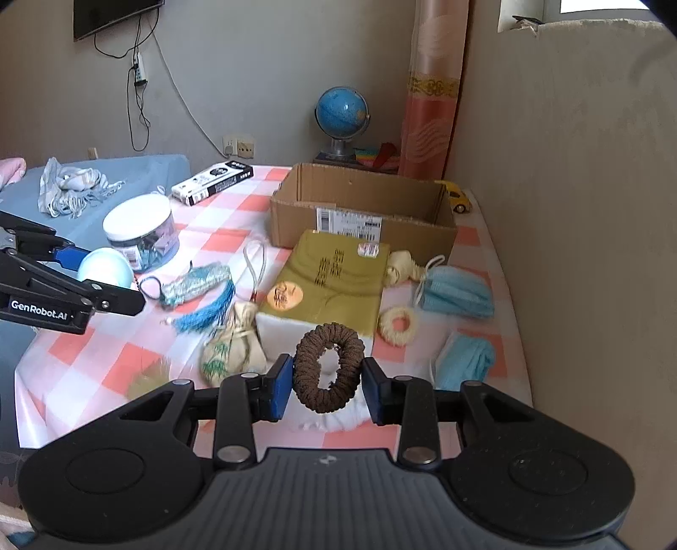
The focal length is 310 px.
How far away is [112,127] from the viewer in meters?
1.40

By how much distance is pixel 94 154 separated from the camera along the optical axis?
60.63 inches

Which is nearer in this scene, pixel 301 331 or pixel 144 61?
pixel 301 331

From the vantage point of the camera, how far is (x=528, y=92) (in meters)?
0.33

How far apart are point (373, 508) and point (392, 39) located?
1.43m

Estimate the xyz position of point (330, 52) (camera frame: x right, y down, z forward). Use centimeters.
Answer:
(0.8, -100.2, 105.6)

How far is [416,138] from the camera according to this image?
86.5 centimetres

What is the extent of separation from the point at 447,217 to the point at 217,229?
33.5 cm

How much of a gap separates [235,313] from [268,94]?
1.32m

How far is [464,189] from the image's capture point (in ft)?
2.12

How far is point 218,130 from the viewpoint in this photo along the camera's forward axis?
4.547 feet

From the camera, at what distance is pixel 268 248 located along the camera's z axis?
41.6 cm

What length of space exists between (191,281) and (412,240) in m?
0.26

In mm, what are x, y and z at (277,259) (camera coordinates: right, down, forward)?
(-65, -38, 399)

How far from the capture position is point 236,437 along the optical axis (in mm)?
62

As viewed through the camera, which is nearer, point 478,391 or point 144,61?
point 478,391

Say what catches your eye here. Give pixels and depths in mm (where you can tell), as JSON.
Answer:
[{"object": "cream scrunchie", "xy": [397, 324], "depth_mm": 326}, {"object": "blue globe", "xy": [342, 110], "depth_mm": 1052}, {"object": "brown scrunchie", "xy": [328, 367]}]

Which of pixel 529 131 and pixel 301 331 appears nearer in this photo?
pixel 301 331
